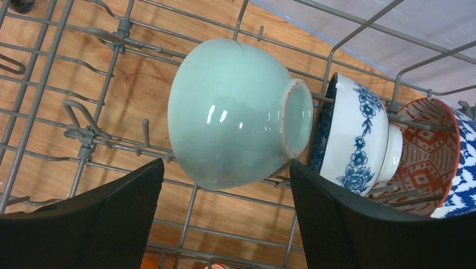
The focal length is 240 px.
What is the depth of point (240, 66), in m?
0.137
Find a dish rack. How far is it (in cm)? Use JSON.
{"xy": [90, 134], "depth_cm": 22.4}
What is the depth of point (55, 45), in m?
0.191
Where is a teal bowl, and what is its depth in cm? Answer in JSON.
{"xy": [240, 111], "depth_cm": 13.4}
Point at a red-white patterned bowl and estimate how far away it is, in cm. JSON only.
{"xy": [427, 169], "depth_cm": 24.1}
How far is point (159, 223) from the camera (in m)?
0.264
